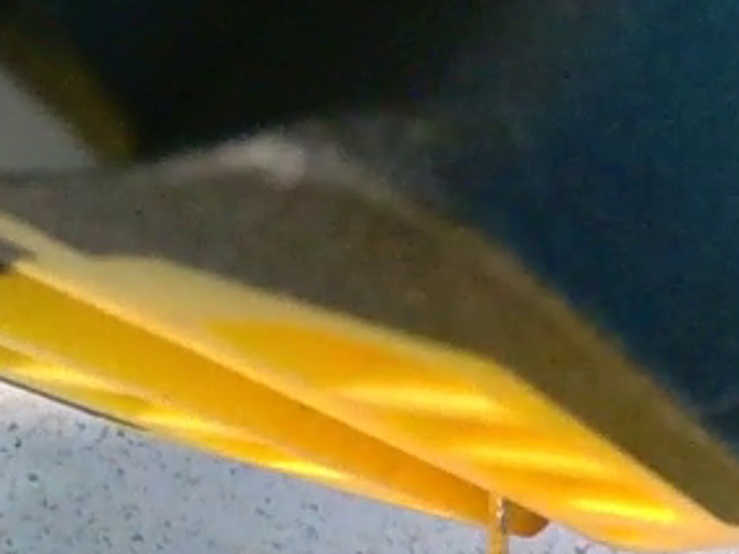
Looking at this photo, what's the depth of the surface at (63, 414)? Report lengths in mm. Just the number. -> 328
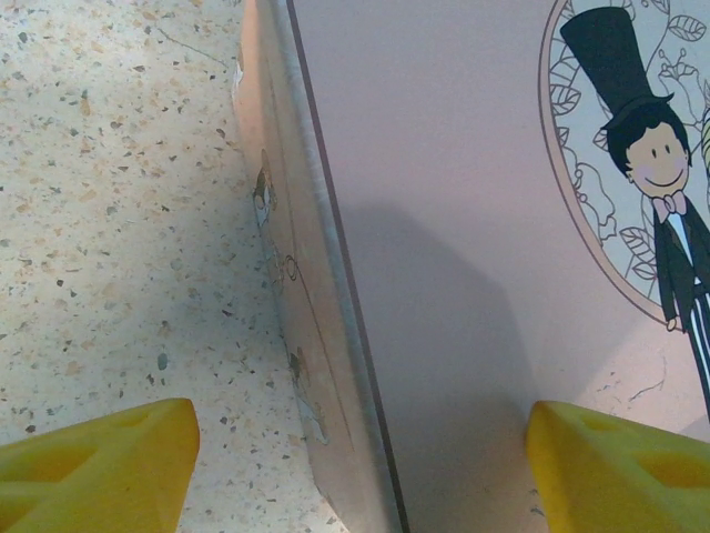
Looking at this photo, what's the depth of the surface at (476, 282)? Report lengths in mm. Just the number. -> 94
